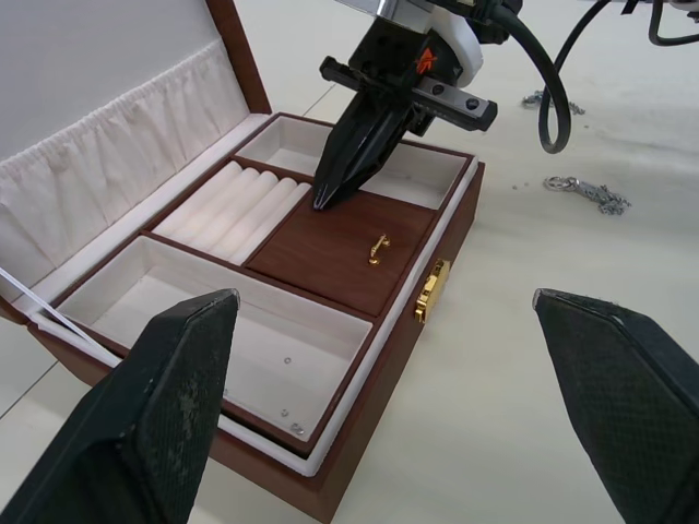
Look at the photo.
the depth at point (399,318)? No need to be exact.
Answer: Roughly 0.21 m from the viewpoint.
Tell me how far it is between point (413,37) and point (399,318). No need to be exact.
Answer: Roughly 0.14 m in a straight line.
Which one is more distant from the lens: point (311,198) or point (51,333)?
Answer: It would be point (311,198).
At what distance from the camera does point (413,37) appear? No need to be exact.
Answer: 0.22 m.
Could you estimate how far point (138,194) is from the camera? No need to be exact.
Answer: 0.28 m or so.
